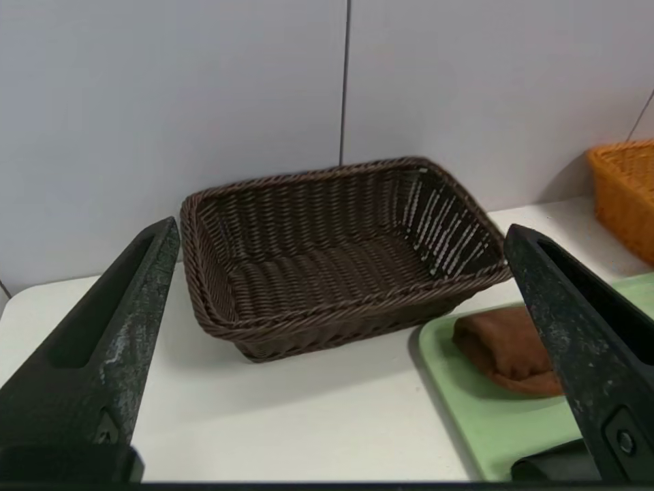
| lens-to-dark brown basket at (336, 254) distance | 53.0 centimeters |
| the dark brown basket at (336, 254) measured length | 29.3 centimeters |
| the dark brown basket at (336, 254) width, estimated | 18.8 centimeters |
